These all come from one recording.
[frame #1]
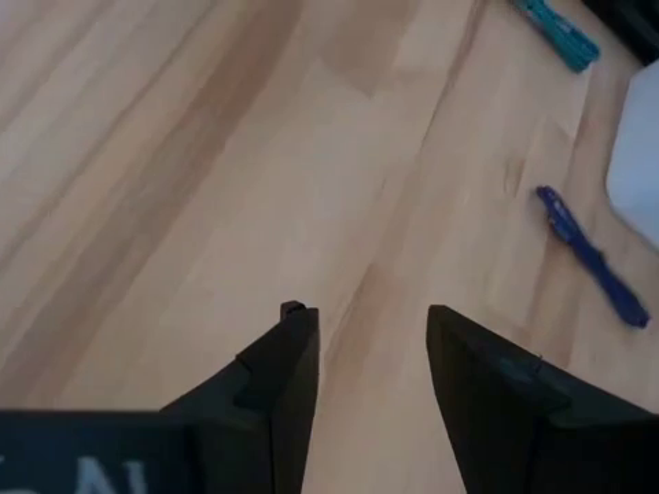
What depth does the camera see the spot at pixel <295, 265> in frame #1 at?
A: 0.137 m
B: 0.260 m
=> B
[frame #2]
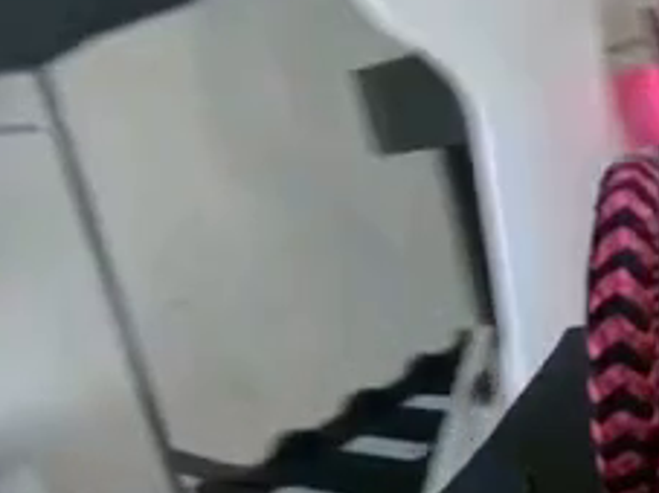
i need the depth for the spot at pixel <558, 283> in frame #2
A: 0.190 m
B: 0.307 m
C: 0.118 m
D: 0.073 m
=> A
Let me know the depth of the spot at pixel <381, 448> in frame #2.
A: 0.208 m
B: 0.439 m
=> B
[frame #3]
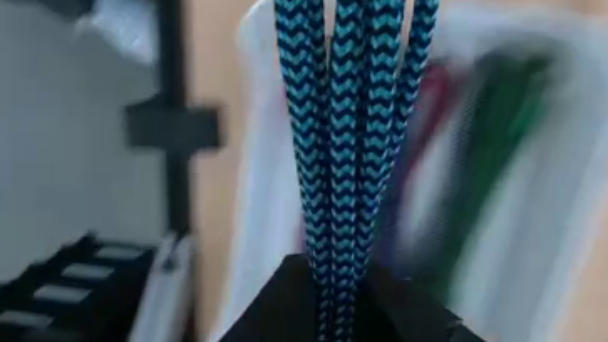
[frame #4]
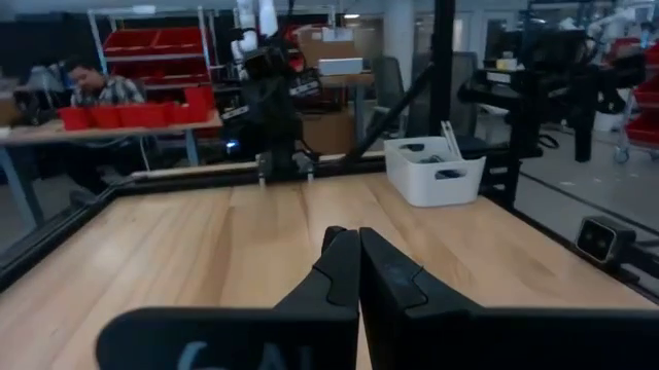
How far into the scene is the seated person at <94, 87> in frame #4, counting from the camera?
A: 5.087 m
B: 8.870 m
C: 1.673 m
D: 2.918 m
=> D
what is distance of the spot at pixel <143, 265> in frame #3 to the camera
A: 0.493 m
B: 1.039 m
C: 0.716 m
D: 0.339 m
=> A
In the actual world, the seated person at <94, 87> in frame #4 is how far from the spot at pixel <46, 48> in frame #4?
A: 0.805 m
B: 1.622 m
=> B
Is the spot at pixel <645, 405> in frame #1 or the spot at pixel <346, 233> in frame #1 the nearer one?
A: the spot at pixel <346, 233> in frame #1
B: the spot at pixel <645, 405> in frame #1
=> A
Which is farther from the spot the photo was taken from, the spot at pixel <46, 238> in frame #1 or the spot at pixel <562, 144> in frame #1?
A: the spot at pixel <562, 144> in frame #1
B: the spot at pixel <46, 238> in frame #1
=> A
